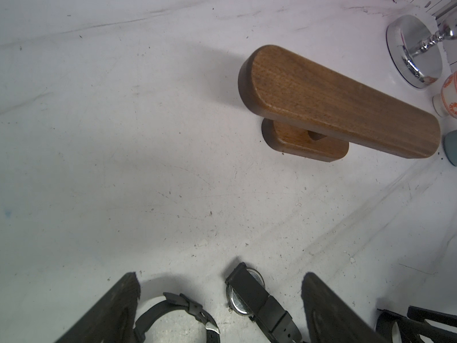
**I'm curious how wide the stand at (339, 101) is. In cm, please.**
Best guess: 9.6 cm.

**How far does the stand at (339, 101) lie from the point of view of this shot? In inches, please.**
Somewhere near 6.4 in.

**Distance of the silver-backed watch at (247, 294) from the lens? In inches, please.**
Maybe 6.9 in.

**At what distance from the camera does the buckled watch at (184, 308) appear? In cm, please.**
Around 15.2 cm.

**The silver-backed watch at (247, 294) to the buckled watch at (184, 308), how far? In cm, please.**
About 5.8 cm apart.

